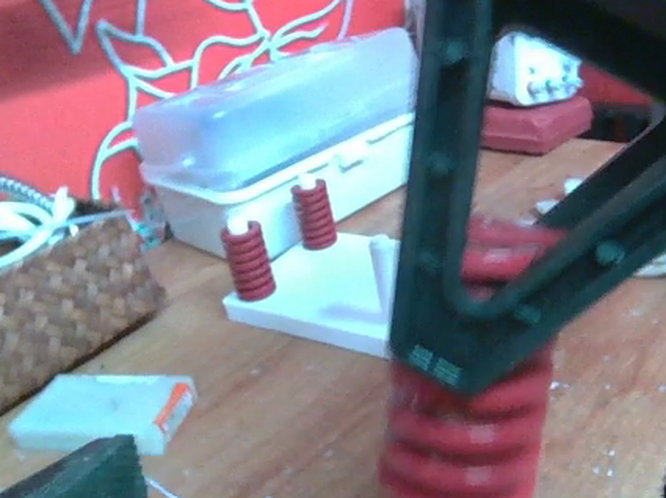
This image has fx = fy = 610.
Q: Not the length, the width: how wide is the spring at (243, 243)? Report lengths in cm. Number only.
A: 2.7
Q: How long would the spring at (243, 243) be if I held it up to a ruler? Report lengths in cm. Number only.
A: 5.7
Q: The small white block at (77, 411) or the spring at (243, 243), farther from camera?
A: spring
